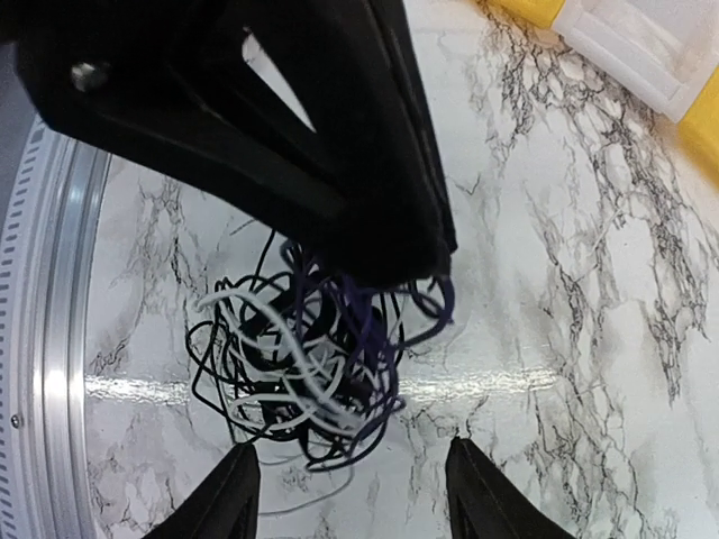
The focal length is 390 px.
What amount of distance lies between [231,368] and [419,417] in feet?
0.346

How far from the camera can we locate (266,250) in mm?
221

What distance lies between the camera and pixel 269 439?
19.3 centimetres

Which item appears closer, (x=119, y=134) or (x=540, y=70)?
(x=119, y=134)

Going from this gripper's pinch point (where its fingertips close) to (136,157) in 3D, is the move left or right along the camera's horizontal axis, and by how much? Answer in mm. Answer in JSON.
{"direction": "left", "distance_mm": 39}

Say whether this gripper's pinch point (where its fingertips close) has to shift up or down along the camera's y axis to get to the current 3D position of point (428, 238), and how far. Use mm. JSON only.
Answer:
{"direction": "up", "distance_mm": 56}

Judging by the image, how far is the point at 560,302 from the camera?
20.1 centimetres

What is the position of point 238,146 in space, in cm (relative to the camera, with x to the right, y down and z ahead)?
(-1.9, -2.0, 6.1)

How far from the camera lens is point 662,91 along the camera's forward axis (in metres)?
0.197

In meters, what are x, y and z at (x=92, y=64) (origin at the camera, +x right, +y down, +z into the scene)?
(-0.044, -0.034, 0.049)

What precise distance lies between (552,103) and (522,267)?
0.427 feet

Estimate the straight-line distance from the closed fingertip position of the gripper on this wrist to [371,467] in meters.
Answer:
0.108

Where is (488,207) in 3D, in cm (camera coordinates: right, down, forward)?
(8.2, -3.5, 21.9)

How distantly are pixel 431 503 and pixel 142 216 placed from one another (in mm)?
252

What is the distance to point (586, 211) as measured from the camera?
214mm

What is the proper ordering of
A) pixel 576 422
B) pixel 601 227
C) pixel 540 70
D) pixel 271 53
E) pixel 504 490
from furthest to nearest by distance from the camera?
pixel 540 70 → pixel 601 227 → pixel 576 422 → pixel 504 490 → pixel 271 53

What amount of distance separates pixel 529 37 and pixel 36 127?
1.511 feet

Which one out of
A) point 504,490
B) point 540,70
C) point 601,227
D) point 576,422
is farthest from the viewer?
point 540,70

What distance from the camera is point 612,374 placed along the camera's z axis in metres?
0.187

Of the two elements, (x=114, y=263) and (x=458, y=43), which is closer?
(x=114, y=263)

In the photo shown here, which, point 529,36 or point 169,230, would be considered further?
point 529,36

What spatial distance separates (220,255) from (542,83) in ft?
0.841

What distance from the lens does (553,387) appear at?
189 mm

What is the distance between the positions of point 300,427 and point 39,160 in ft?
1.057

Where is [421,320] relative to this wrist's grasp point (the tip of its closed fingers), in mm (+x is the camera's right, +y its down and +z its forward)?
(37, -23, 111)

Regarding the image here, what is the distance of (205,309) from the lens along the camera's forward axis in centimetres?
21.5

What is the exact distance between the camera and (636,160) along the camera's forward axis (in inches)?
8.72
